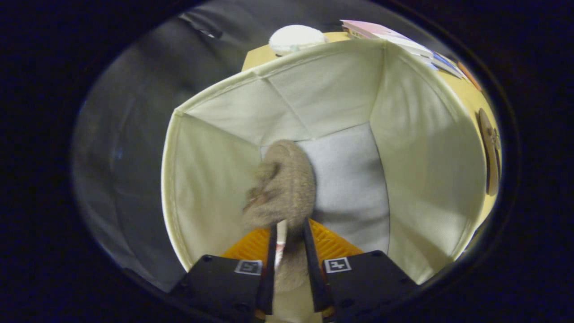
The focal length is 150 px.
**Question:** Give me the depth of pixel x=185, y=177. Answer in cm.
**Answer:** 10.6 cm

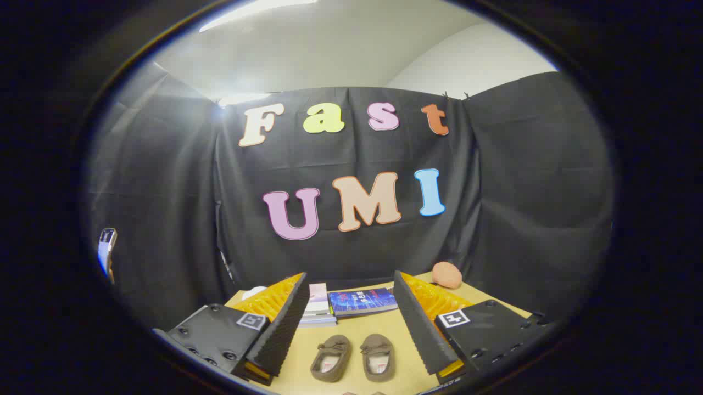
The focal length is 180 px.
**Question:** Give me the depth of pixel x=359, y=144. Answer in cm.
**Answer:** 97.9 cm

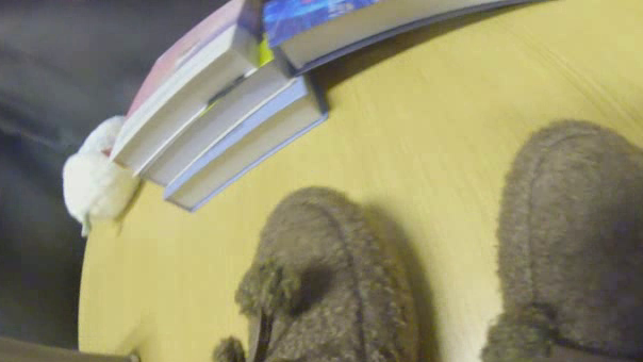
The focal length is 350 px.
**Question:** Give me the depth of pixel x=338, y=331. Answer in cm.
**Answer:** 10.4 cm

